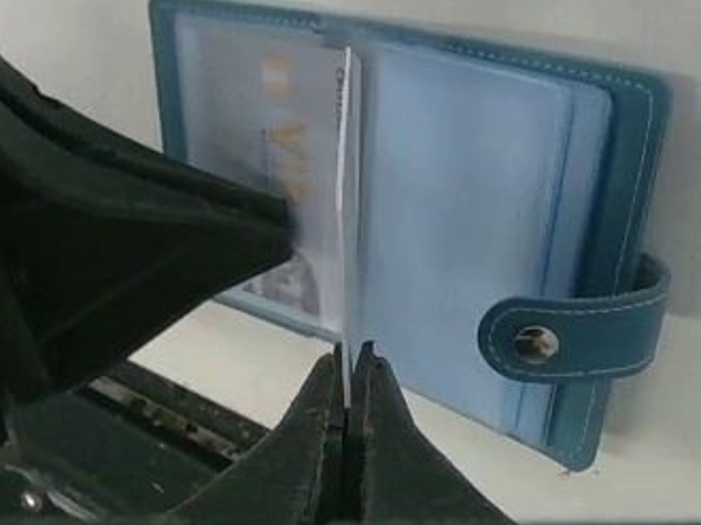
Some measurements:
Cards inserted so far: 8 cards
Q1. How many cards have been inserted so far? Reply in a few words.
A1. 8 cards

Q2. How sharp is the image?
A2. The image is rather soft and blurry, so the small print is hard to read.

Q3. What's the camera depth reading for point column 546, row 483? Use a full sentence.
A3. From the lens, point column 546, row 483 is about 244 millimetres away.

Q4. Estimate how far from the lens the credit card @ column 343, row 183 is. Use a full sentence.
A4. The credit card @ column 343, row 183 sits 241 millimetres from the camera.

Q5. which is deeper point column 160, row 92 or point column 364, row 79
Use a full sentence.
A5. Of point column 160, row 92 and point column 364, row 79, the camera is farther from point column 160, row 92.

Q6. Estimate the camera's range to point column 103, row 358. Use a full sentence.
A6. Relative to the camera, point column 103, row 358 sits at a depth of 229 millimetres.

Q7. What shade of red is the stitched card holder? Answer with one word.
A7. Teal

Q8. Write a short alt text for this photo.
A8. A gripper holds a thin card edge-on above an open teal card holder with clear sleeves.

